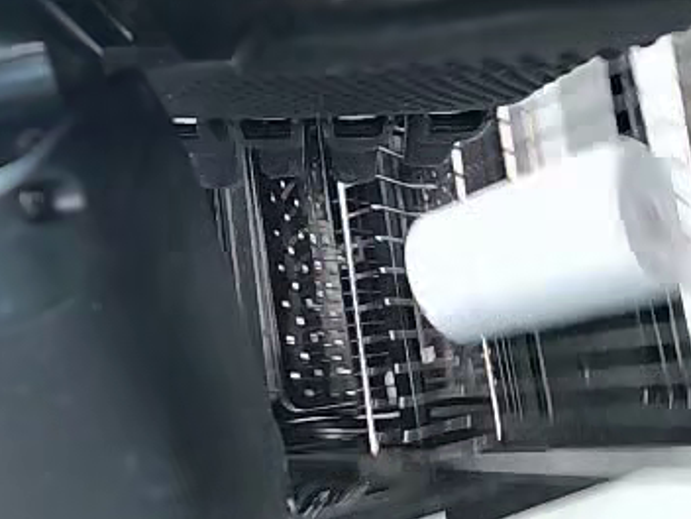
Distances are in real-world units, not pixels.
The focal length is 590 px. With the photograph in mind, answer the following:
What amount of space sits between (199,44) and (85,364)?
30mm

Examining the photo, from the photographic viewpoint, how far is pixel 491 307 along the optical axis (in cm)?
34.0

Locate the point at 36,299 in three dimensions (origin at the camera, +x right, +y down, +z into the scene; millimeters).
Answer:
(-24, 3, 44)

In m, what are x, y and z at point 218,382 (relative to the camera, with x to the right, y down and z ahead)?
(-0.013, 0.012, 0.059)

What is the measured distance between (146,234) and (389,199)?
1.216 ft

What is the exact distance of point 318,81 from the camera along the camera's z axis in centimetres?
8.0

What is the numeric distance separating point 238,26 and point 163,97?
0.032m

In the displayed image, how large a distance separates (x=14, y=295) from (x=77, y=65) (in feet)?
0.067

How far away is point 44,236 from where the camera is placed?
4.4 cm

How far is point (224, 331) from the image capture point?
62mm

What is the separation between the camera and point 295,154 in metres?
0.136

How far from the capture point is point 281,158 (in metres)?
0.137

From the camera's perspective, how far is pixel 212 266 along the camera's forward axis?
6.3 cm

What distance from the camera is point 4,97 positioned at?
47 mm

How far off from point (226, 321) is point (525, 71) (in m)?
0.045

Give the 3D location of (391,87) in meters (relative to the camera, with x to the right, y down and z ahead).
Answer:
(0.006, -0.024, 0.083)

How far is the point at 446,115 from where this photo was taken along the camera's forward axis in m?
0.110
